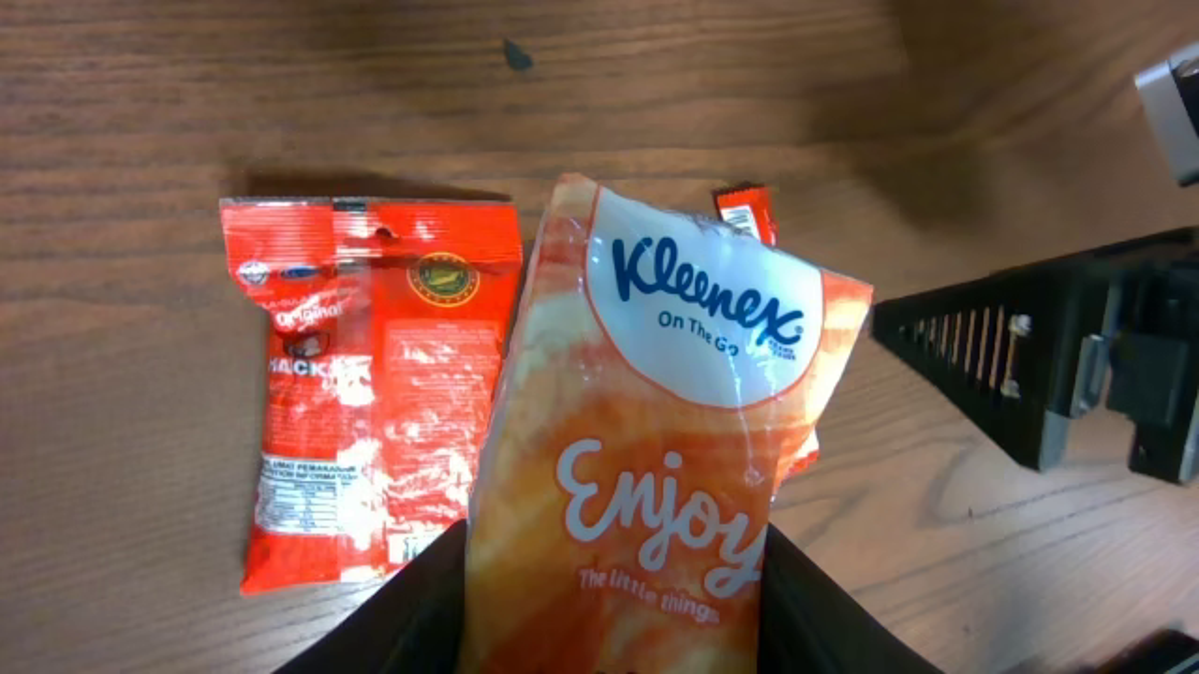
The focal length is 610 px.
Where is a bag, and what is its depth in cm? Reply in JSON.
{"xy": [684, 337], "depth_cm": 8.1}
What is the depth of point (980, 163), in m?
0.369
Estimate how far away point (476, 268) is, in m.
0.259
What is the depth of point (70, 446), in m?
0.236
